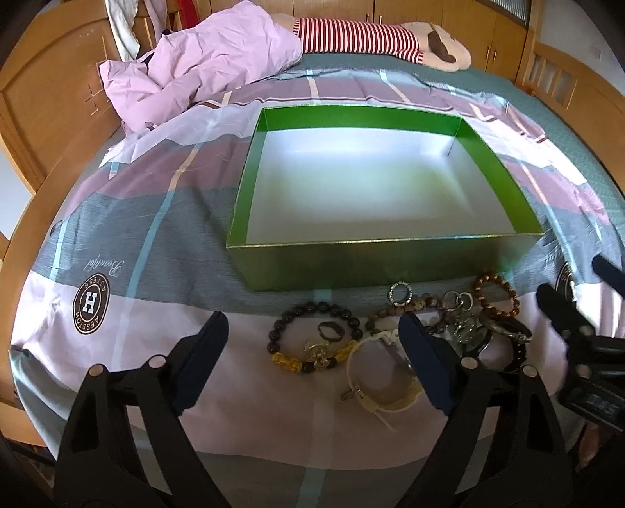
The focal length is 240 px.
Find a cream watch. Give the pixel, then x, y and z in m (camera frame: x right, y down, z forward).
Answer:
(383, 375), at (0.056, 0.100, 0.166)

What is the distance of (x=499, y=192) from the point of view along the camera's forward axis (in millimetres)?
210

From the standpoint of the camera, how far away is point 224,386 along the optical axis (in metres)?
0.16

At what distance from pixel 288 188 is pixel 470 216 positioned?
226mm

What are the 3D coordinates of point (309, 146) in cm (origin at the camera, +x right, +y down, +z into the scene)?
(-0.5, -13.7, 30.3)

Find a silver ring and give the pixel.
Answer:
[400, 293]

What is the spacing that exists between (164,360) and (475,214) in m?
0.32

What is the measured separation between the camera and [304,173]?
290 millimetres

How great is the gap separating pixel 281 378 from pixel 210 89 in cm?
56.6

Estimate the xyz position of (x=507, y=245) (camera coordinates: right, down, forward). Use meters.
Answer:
(0.170, -0.003, 0.159)

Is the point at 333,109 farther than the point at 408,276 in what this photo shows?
Yes

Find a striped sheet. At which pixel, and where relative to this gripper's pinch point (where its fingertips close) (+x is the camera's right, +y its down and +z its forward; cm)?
(156, 242), offset (-18.3, -4.2, 11.0)

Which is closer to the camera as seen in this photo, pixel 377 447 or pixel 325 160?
pixel 377 447

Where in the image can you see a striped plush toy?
(375, 39)

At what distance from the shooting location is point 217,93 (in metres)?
0.43

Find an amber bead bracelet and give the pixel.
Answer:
[496, 297]

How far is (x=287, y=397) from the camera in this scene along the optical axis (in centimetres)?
15.8

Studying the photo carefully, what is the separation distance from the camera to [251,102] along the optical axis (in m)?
0.42

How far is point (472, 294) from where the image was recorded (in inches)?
7.73

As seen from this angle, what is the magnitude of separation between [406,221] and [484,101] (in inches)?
24.01

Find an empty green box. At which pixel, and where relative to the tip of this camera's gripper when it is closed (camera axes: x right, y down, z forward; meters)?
(391, 256), offset (0.055, -0.030, 0.033)

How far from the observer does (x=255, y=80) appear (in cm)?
48.3

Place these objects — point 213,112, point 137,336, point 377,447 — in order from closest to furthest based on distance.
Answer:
point 377,447, point 137,336, point 213,112
